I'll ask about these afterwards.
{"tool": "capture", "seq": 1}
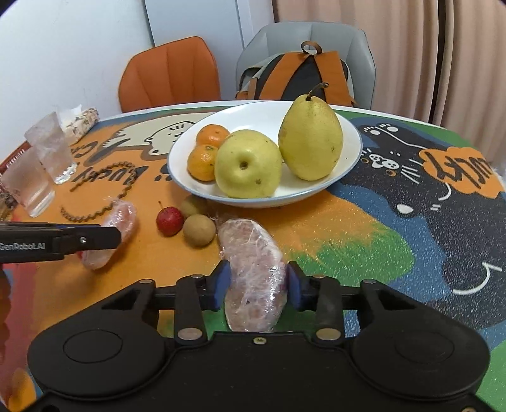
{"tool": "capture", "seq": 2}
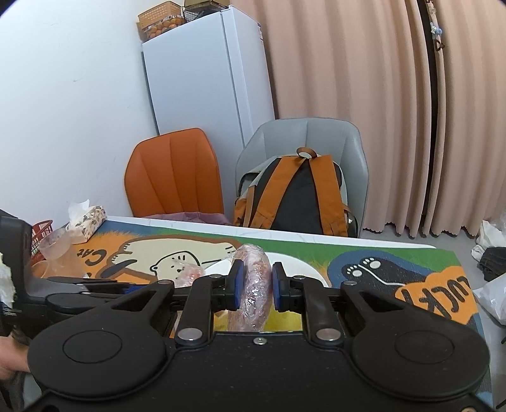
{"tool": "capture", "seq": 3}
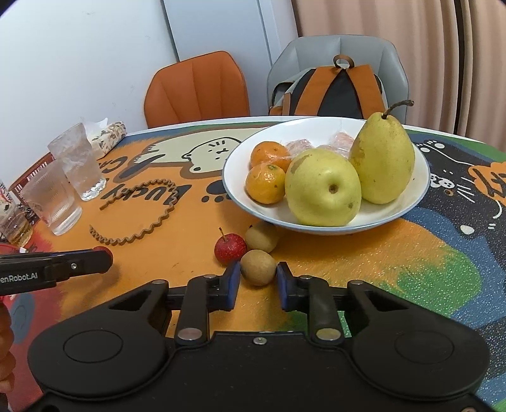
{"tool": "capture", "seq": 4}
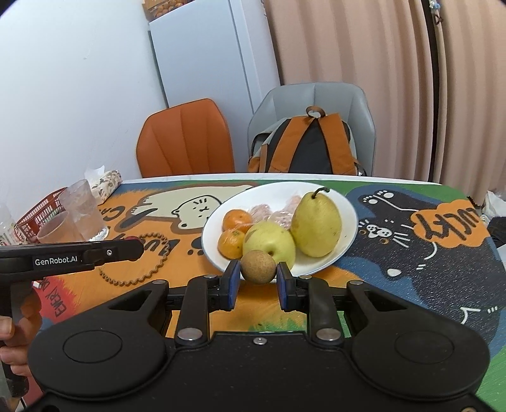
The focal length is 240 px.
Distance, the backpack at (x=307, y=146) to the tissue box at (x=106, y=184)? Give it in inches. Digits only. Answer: 24.9
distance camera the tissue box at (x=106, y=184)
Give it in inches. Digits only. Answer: 23.8
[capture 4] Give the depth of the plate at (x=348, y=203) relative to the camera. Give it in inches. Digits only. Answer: 12.2
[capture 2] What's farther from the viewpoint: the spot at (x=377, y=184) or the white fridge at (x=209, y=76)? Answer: spot at (x=377, y=184)
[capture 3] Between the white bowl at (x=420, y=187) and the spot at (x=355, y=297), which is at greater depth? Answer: white bowl at (x=420, y=187)
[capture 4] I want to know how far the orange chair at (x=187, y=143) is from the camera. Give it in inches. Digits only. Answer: 43.2
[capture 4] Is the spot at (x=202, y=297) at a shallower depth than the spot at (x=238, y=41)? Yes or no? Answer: yes
